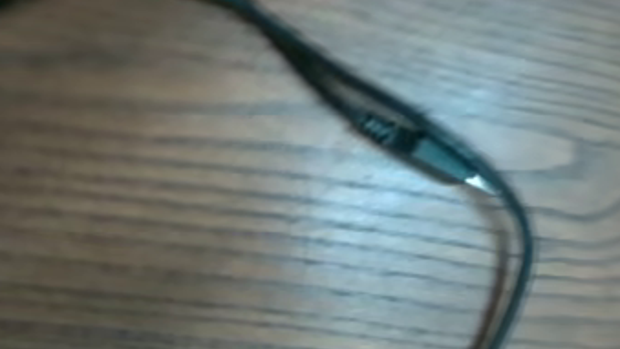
lens-to-point (136, 6) distance:
7.1 inches
point (472, 200) / point (483, 344) distance:
2.0 inches
distance from point (370, 278) to point (560, 86):
3.6 inches
point (547, 163) camera depth:
7.8 inches
point (619, 150) distance from lens:
7.9 inches
